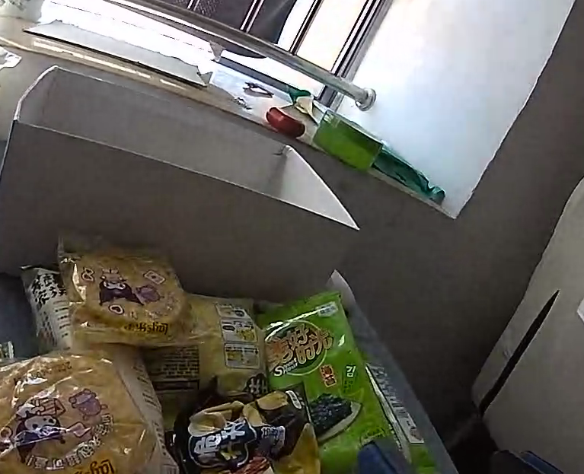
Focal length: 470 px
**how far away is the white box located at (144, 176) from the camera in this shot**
Somewhere near 0.300 metres.

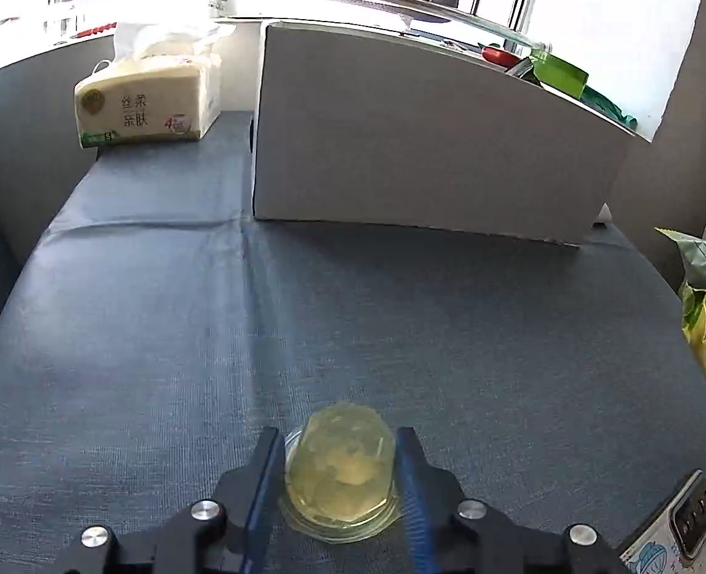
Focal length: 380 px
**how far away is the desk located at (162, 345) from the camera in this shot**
Somewhere near 0.145 metres.

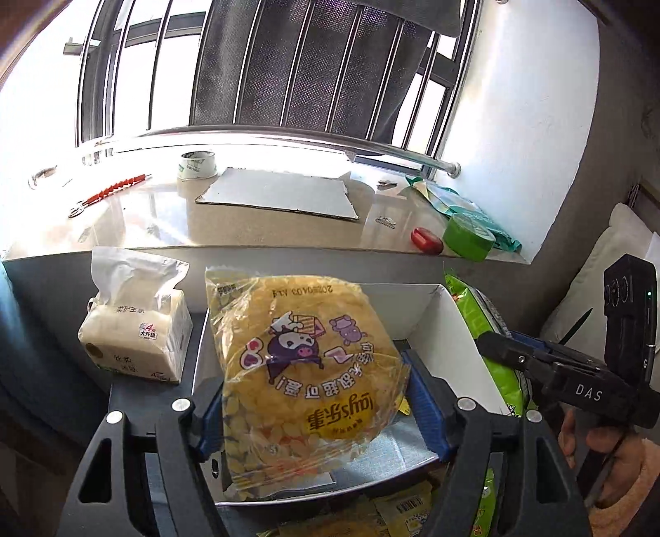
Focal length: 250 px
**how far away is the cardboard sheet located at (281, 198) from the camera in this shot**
Somewhere near 0.422 metres.

